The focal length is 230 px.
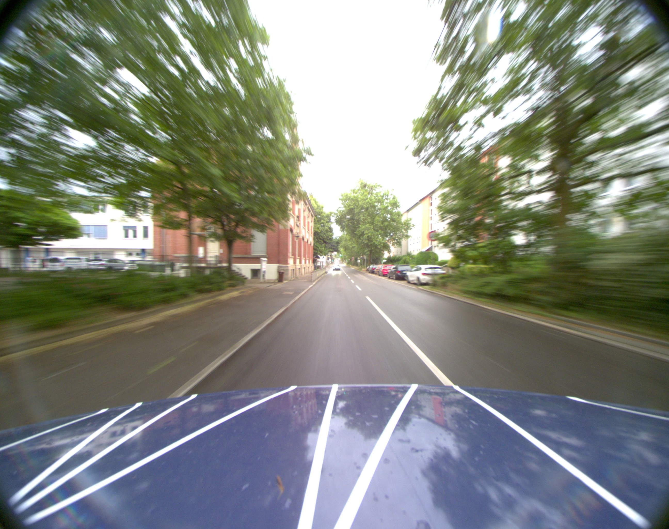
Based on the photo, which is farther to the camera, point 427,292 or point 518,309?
point 427,292

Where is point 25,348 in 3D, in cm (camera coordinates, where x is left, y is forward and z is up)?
(545, 412, -143)

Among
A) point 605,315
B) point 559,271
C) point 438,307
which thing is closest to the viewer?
point 605,315

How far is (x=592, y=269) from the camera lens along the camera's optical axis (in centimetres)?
498

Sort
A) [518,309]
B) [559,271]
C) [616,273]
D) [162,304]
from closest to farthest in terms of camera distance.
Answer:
[616,273] < [559,271] < [518,309] < [162,304]

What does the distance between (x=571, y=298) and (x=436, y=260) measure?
31.3 meters

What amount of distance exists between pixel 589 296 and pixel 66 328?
11.0 metres

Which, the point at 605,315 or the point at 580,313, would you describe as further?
the point at 580,313

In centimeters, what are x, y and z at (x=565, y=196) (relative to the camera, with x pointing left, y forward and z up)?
(-671, 686, 207)

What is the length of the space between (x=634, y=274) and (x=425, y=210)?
1626 inches

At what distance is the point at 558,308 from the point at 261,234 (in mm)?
15876

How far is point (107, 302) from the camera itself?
642cm

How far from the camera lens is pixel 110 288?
6.20m

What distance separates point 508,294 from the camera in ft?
22.9

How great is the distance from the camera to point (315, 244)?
4365 cm

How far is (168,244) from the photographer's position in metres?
18.8

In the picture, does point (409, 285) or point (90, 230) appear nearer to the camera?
point (409, 285)

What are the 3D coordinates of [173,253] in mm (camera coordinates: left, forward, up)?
(14463, 20961, 1203)

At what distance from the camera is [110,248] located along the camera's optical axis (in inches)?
1212

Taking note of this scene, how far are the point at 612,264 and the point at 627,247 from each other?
1.55 meters

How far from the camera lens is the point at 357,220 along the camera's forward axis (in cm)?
5423

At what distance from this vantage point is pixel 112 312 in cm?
634

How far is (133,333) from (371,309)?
676 centimetres
